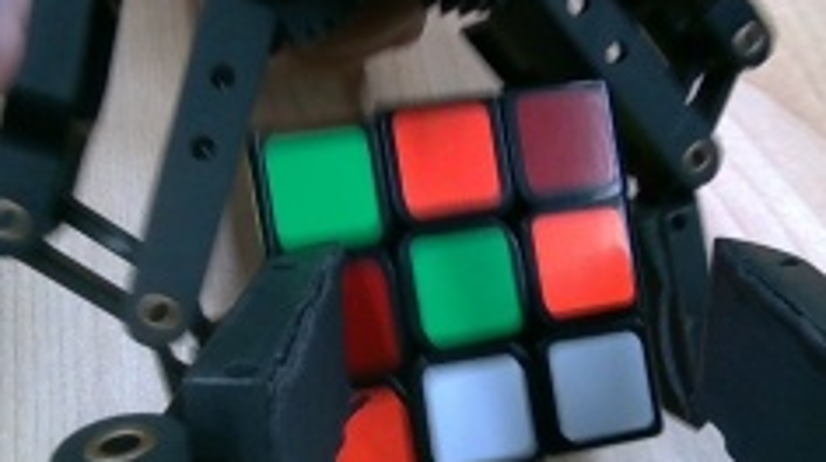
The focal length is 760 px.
Input: What is the distance between the camera and the cube?
Output: Along the camera's viewing axis, the cube is 9 cm out.
Input: Quick check: the cube wider than 3 cm? (Y/N)
Output: N
